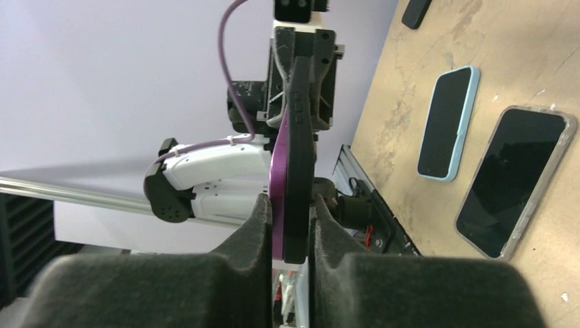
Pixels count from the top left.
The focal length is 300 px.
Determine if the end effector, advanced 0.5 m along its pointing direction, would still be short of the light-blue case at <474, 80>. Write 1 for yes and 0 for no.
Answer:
0
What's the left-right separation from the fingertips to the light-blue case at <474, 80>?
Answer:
22.3 cm right
